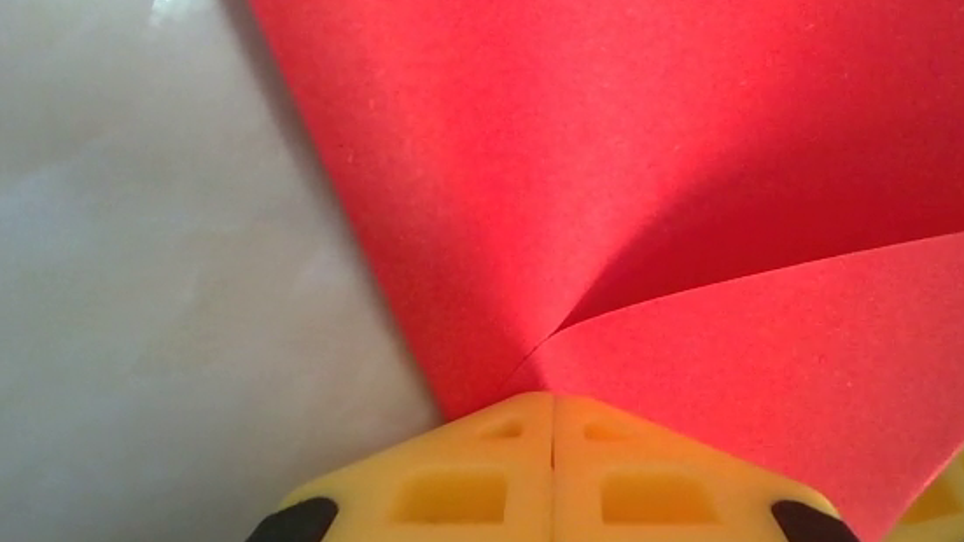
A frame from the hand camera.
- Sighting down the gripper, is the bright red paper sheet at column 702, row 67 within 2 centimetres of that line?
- No.
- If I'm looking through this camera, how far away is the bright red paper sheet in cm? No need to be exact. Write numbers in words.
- Nine centimetres.
